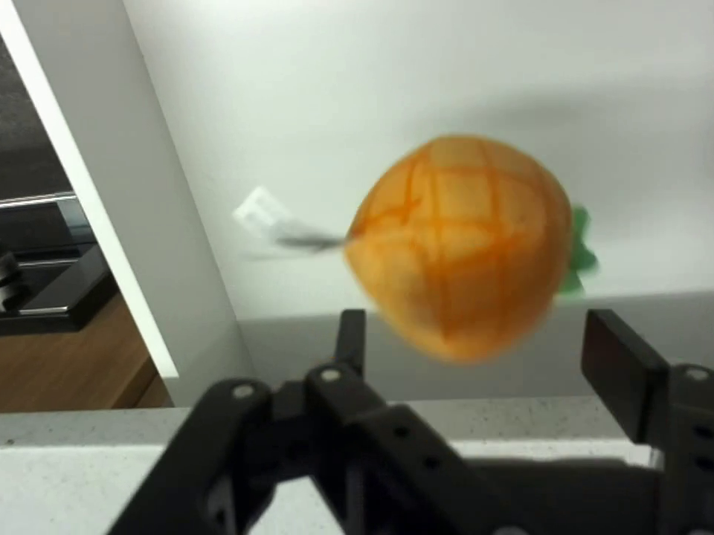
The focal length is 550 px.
Q: Give me the direct distance from the surface at (x=604, y=183) to the surface at (x=547, y=97).
(1) 123 millimeters (2) 67 millimeters
A: (2) 67 millimeters
Q: Give me the range from the camera to the surface at (x=10, y=283).
(1) 1079 millimeters (2) 234 millimeters (3) 503 millimeters
A: (3) 503 millimeters
Q: How far away from the viewer does the surface at (x=217, y=419) sit?
(1) 106 millimeters (2) 75 millimeters (3) 54 millimeters
A: (1) 106 millimeters
Q: How far do you reckon the surface at (x=217, y=419) is from the surface at (x=10, y=283)?
(1) 2130 millimeters (2) 1022 millimeters (3) 490 millimeters
A: (3) 490 millimeters
